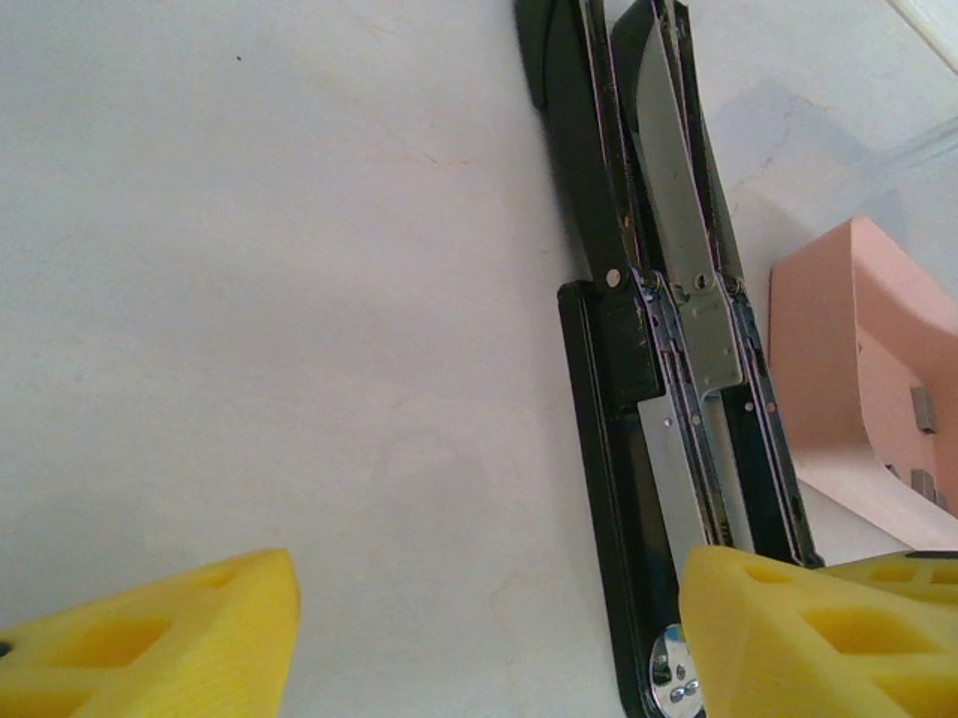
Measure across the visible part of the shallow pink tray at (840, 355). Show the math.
Actual span ≈ 14.1 cm
Edges: (863, 217), (863, 515)
Span in the image = 515 − 217 = 298 px
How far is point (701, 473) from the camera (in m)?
0.180
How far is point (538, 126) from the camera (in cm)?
22.9
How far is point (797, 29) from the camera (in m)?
0.416
